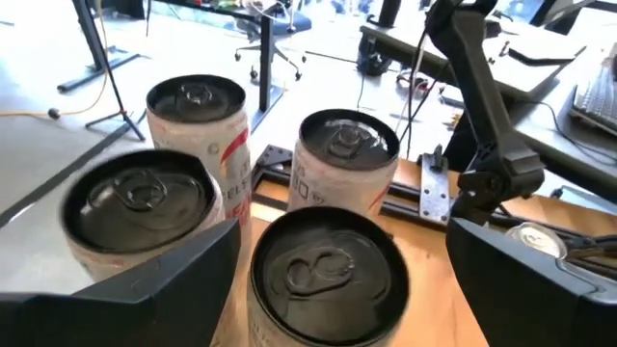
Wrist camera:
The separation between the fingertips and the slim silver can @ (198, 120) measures 9.7 centimetres.
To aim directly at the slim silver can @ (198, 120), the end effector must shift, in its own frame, up.
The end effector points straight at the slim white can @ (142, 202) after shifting 7.2 centimetres to the left and 0.7 centimetres up.
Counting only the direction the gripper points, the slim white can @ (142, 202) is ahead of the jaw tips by 0.7 centimetres.
